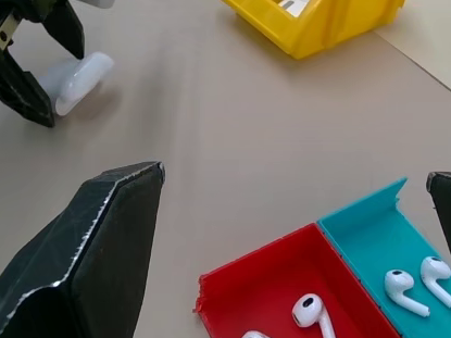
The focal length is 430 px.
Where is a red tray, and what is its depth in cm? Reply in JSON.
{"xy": [248, 295], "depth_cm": 23.9}
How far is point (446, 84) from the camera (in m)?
0.39
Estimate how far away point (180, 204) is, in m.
0.28
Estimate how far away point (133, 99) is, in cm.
34.0
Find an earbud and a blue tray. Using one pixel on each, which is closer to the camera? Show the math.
Earbud: pixel (398, 282), depth ≈ 24.4 cm
Blue tray: pixel (376, 240), depth ≈ 27.2 cm
Depths: 24.4 < 27.2
Closer to the camera: earbud
